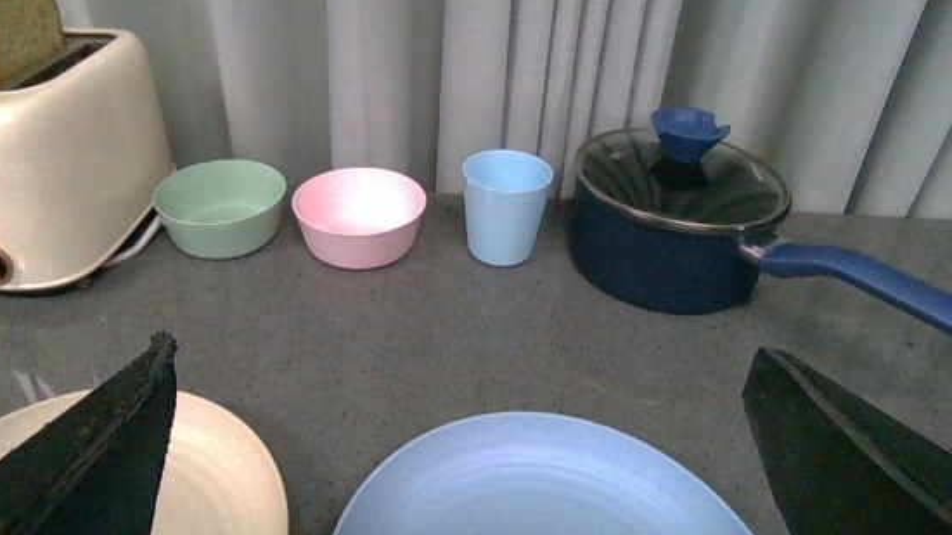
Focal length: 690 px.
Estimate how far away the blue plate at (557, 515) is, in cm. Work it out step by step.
Actual span ≈ 21.0 cm
Endpoints: (341, 515), (738, 515)
Span in the image = 738 − 341 = 397 px
Distance = focal length × actual span / span in the image = 690 × 21.0 / 397 = 36.5 cm
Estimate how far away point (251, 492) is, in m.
0.381
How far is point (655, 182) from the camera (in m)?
0.555
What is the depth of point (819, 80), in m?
0.633
